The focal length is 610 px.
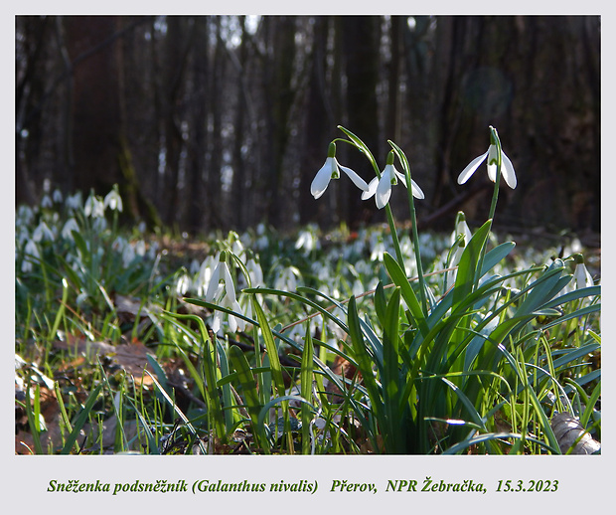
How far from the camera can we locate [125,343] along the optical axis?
2.84 meters

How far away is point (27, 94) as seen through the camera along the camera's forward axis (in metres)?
10.8

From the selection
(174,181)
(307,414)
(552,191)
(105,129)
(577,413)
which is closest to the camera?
(307,414)

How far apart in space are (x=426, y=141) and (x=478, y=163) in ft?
63.7

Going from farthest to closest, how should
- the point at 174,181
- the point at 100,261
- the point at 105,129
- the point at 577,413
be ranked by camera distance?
the point at 174,181, the point at 105,129, the point at 100,261, the point at 577,413

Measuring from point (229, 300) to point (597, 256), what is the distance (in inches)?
165

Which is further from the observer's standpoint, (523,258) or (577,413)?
(523,258)

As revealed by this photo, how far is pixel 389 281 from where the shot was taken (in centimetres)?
349

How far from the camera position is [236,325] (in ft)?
5.13

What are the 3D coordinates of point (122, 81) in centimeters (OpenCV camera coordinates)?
(-247, -236, 818)

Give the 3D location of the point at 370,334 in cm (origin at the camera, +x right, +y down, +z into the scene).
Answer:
(14, 18, 143)

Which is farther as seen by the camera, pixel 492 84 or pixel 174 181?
pixel 174 181

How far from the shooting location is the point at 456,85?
7.11 m

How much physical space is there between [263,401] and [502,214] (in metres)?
5.52

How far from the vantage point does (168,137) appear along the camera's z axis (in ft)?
50.2

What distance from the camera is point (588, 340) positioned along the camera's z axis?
2117mm

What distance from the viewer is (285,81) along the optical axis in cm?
1373

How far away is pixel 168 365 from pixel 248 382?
3.79 ft

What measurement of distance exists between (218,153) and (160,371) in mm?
19443

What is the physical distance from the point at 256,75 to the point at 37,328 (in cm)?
1995

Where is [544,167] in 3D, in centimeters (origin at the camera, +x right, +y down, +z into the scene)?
(247, -94, 638)

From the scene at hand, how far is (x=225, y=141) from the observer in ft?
96.3

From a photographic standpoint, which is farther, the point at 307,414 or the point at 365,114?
the point at 365,114
